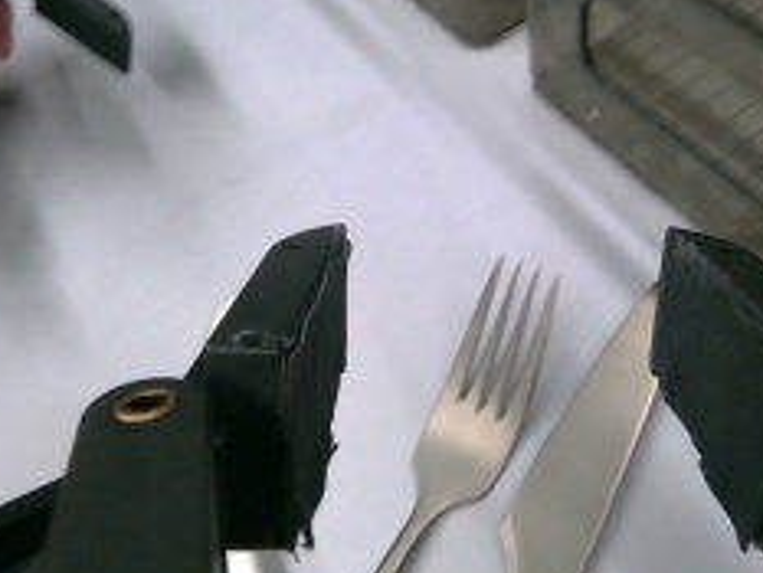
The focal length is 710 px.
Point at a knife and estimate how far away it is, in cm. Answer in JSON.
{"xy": [564, 496], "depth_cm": 16.8}
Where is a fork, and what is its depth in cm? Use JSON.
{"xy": [473, 427], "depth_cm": 18.5}
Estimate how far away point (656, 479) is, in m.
0.17
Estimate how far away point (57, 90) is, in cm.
30.5
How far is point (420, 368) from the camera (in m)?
0.20
